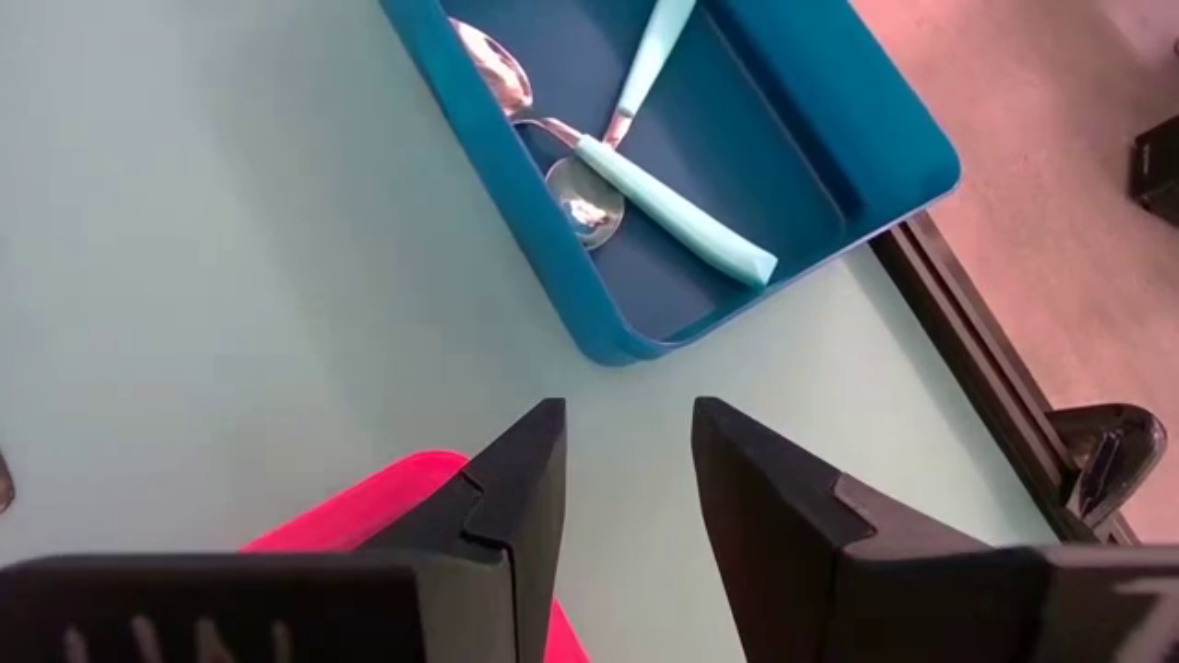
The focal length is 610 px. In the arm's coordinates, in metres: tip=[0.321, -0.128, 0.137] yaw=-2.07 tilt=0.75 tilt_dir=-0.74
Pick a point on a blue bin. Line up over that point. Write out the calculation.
Blue bin: pixel (787, 131)
Going straight down, the gripper lands at: (534, 508)
Offset right in the image ≈ 0.133 m
Offset up in the image ≈ 0.203 m
Image right, in the arm's axes = (cos(yaw), sin(yaw)) = (cos(-2.07), sin(-2.07)) = (-0.479, -0.878)
Image up, in the arm's axes = (-sin(yaw), cos(yaw)) = (0.878, -0.479)
Move = offset right × image right + offset up × image up = 0.133 × (-0.479, -0.878) + 0.203 × (0.878, -0.479) = (0.115, -0.214) m
New position = tip + move = (0.321, -0.128) + (0.115, -0.214) = (0.436, -0.342) m
Length of the move = √(0.115² + (-0.214)²) = 0.243 m
Lined up to begin with (within 0.02 m)? 0.243 ≥ 0.02, so no
